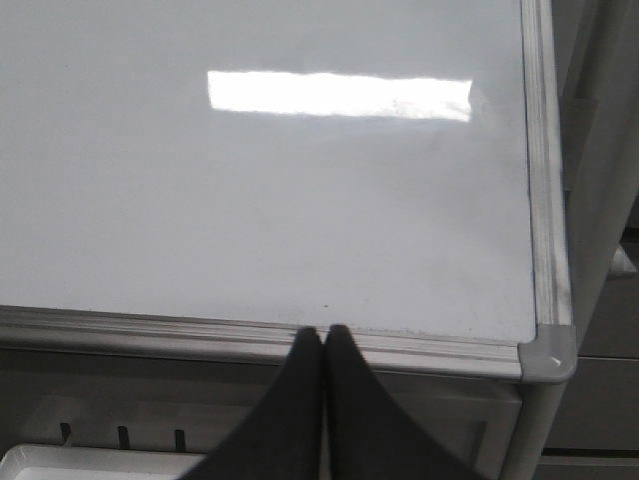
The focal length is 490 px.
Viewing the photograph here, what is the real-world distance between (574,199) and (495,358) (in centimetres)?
10.7

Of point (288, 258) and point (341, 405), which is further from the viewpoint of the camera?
point (288, 258)

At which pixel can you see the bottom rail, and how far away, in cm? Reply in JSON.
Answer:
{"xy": [251, 334], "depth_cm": 26.5}

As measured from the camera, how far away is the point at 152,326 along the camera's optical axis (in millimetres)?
264

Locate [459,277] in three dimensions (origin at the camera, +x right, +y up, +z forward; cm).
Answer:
(7.8, -2.8, 28.2)

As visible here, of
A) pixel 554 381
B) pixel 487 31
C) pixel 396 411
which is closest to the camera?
pixel 396 411

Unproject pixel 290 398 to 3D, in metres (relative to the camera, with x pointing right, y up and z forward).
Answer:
(-0.006, -0.028, 0.082)

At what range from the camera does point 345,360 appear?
9.4 cm

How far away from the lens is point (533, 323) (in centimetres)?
27.9

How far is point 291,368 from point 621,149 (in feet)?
0.798

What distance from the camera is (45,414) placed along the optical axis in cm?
34.0

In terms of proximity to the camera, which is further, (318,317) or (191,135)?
(191,135)

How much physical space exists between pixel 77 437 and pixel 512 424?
1.009ft

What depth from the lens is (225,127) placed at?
0.295 meters

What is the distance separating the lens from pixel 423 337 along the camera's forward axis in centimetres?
27.3

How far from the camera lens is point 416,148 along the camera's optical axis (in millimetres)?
299

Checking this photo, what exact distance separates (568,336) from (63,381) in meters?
0.297

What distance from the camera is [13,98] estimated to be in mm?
292
